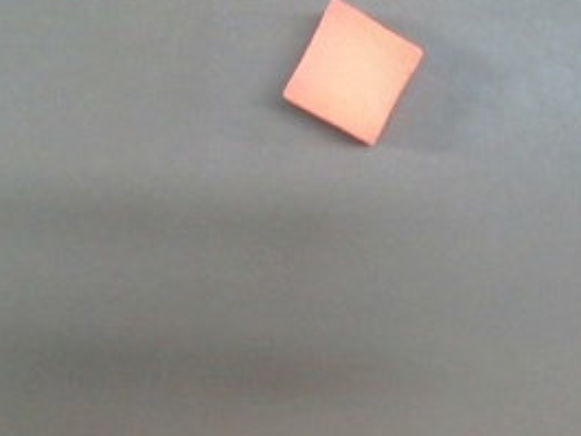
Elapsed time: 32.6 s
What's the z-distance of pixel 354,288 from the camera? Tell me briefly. Around 22.9 inches.
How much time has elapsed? 32.6 seconds
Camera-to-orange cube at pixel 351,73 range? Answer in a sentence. It's 20.4 inches away.
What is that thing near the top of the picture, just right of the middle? It looks like a small orange block with a square face.
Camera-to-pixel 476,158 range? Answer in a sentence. The camera is 22.1 inches from pixel 476,158.
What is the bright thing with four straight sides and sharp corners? An orange block
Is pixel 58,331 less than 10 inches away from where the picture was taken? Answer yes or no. No.
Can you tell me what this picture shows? A single orange block sits tilted on a plain grey surface, with nothing else clearly in view.
